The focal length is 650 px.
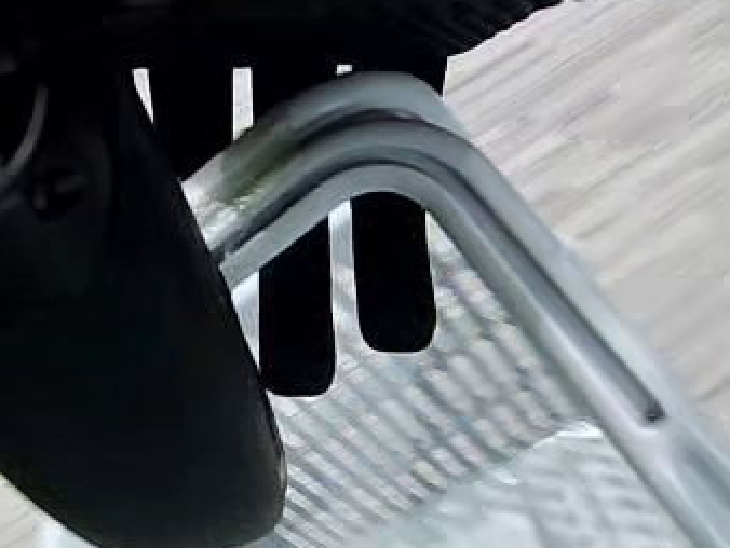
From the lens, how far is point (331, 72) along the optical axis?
0.090 meters

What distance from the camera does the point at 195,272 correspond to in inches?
2.60

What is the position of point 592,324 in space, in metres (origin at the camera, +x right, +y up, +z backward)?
(0.034, -0.008, -0.111)

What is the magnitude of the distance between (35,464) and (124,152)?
38mm

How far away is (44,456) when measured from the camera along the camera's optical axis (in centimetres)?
6.7

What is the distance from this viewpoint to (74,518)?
77mm

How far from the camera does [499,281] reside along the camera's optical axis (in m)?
0.110

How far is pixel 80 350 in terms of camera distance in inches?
2.36

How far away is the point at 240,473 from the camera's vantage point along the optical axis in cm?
8.4

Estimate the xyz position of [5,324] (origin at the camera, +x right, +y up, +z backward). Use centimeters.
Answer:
(-3.3, -0.5, -5.5)

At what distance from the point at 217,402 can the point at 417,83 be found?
53 mm

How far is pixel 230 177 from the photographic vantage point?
0.293 ft

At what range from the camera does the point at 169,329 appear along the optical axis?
0.213 feet

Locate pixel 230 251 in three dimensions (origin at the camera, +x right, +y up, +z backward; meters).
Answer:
(-0.019, 0.003, -0.090)

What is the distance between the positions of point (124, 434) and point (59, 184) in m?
0.031
